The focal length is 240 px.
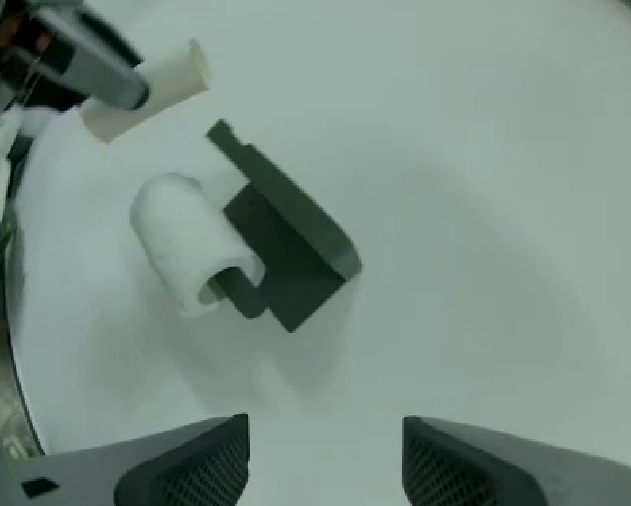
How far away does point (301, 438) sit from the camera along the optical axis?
0.21m

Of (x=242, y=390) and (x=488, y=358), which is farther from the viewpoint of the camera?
(x=242, y=390)

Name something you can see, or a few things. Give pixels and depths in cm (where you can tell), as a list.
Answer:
- white roll [185,242]
- holder [282,233]: 25.4 cm

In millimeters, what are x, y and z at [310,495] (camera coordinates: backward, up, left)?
(-187, -269, 6)

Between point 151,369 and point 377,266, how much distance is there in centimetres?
33.4

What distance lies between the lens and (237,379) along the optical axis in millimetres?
241

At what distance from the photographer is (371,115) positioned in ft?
0.90

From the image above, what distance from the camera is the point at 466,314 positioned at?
0.20m

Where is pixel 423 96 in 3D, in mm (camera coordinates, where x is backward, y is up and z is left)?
(-264, 197, -130)

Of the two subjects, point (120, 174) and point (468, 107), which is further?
point (120, 174)

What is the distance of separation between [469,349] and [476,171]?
18.2 centimetres

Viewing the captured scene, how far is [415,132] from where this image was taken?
25.3 cm

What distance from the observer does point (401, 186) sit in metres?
0.24

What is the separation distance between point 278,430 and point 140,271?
295mm

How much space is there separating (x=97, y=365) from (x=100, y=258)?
190mm

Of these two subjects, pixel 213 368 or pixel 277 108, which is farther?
pixel 277 108

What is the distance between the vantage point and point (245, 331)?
24.9cm

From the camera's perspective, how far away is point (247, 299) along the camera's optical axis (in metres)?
0.17
